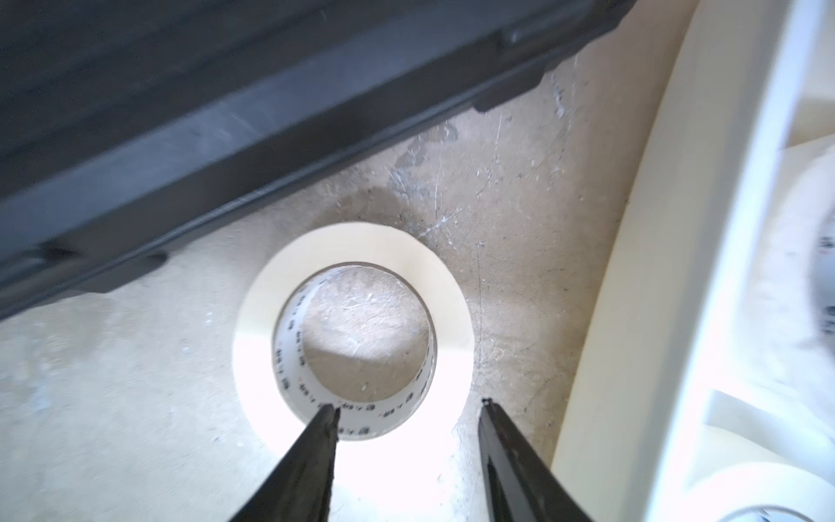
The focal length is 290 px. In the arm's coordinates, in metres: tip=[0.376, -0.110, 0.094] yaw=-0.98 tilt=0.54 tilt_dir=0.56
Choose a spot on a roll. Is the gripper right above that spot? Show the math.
Roll: at (395, 432)
Going straight down, the gripper lands at: (412, 356)
Offset right in the picture ≈ -0.009 m
Offset up in the picture ≈ -0.025 m
Picture right, in the arm's axes = (cos(yaw), sin(yaw)) = (cos(-0.98), sin(-0.98)) = (0.557, -0.830)
Picture up, in the arm's axes = (-sin(yaw), cos(yaw)) = (0.830, 0.557)
Move = offset right × picture right + offset up × picture up = -0.009 × (0.557, -0.830) + (-0.025) × (0.830, 0.557) = (-0.026, -0.006) m
Goal = tip + move = (0.376, -0.110) + (-0.026, -0.006) = (0.350, -0.116) m
Length of the move = √((-0.026)² + (-0.006)²) = 0.027 m
Lined up (within 0.02 m)? 0.027 ≥ 0.02, so no
